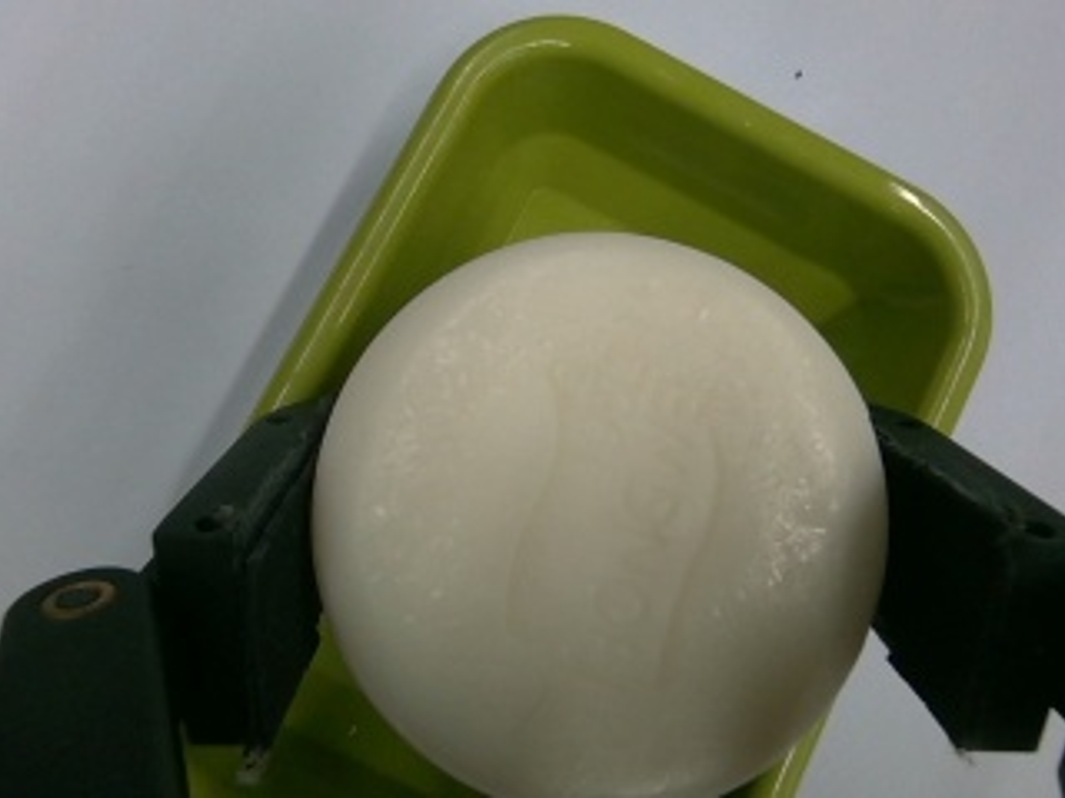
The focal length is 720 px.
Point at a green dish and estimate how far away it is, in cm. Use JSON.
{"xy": [580, 137], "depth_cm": 12.7}
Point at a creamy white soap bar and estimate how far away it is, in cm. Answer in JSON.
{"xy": [600, 497], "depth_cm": 7.2}
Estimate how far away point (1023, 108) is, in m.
0.156
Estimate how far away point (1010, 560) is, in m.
0.066
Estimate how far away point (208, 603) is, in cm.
6.6
